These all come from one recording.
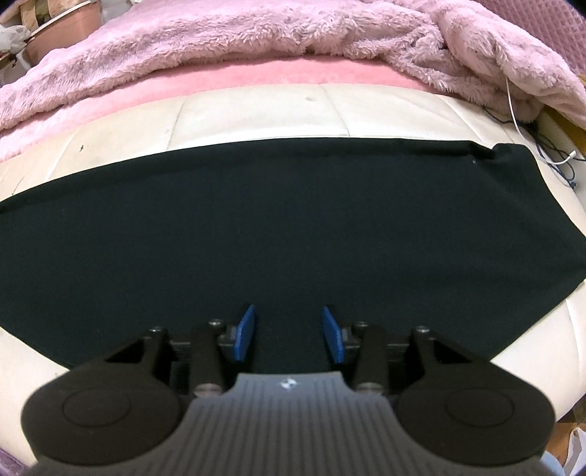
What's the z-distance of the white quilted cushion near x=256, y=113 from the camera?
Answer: approximately 294 mm
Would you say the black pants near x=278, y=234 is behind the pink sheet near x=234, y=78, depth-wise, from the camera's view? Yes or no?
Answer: no
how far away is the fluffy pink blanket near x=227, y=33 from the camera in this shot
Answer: approximately 333 mm
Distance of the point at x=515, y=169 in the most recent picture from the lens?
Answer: approximately 213 mm
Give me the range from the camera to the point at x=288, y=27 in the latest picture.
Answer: approximately 342 mm
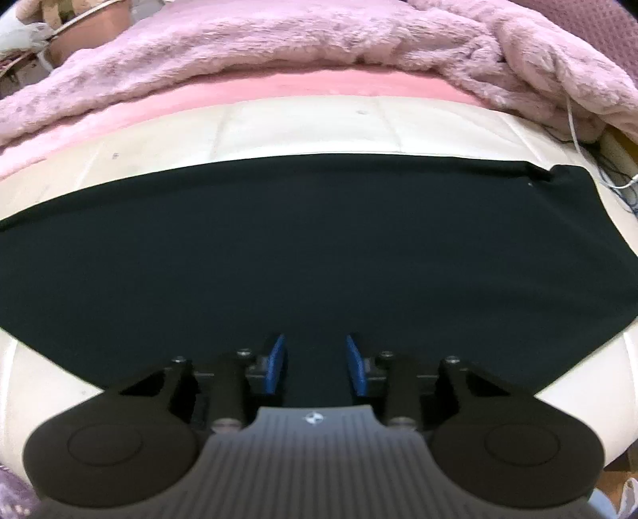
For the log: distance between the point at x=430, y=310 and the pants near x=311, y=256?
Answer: approximately 88 mm
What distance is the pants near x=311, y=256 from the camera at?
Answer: approximately 207 mm
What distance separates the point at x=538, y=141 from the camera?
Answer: approximately 304 mm
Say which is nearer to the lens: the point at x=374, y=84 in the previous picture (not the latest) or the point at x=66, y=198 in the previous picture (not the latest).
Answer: the point at x=66, y=198 in the previous picture (not the latest)
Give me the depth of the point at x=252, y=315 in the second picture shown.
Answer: approximately 186 mm
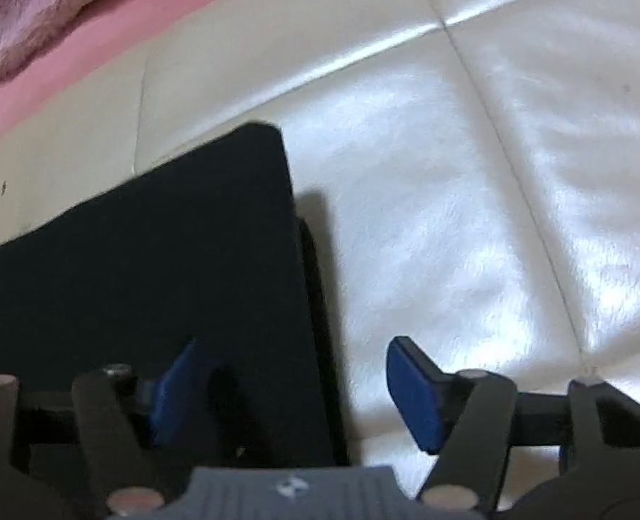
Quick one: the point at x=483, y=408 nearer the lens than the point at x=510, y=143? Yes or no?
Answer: yes
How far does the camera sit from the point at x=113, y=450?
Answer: approximately 68 mm
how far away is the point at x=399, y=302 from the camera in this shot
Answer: approximately 200 mm
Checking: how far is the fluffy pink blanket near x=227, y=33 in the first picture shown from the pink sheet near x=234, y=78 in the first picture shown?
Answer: approximately 91 mm
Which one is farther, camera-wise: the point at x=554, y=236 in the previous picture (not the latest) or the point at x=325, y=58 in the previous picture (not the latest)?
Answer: the point at x=325, y=58 in the previous picture (not the latest)
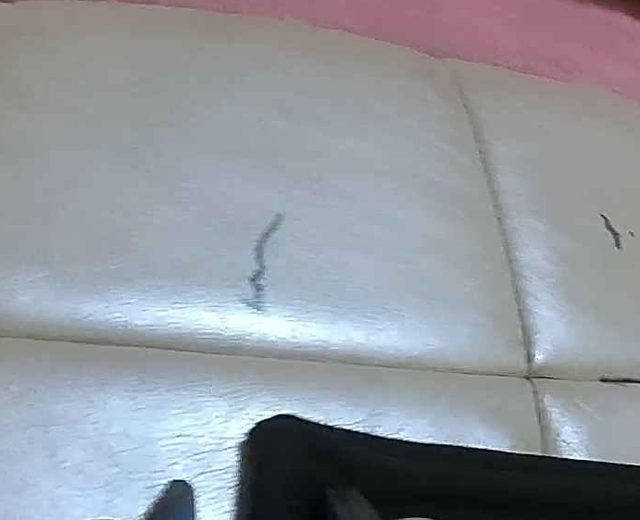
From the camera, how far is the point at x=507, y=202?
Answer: approximately 262 mm
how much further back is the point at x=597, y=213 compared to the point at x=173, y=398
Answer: approximately 91 mm
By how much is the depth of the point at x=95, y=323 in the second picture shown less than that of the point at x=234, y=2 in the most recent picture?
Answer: 103 mm
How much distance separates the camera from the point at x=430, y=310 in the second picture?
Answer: approximately 182 mm
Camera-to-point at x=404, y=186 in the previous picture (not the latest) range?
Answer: approximately 221 mm
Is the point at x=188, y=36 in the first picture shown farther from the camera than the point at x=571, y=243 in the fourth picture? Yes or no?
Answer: yes
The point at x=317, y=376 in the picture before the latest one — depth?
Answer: approximately 168 mm
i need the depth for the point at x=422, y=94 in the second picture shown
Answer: approximately 362 mm
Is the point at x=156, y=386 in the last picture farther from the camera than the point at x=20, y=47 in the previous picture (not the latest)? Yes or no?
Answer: no
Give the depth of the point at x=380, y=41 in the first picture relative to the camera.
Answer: approximately 349 mm
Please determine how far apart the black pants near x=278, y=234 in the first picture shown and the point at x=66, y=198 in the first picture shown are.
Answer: approximately 241 mm
